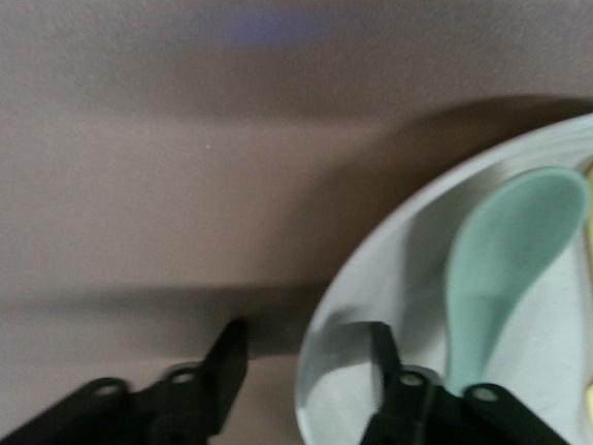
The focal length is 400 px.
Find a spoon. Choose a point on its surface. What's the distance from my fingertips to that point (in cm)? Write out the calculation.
Where the fingertips would meet: at (308, 358), depth ≈ 16.4 cm
Spoon: at (521, 227), depth ≈ 12.3 cm
Forward = object depth − fingertip depth = 12.3 − 16.4 = -4.1 cm
Right of the fingertips ≈ 6.8 cm
Down from the fingertips ≈ -5.6 cm
Distance = √(forward² + right² + down²) = √((-4.1)² + 6.8² + (-5.6)²) = 9.7 cm
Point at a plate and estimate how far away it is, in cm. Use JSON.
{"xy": [547, 359], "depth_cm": 17.1}
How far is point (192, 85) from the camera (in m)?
0.111
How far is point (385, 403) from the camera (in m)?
0.105
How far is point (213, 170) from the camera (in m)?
0.123
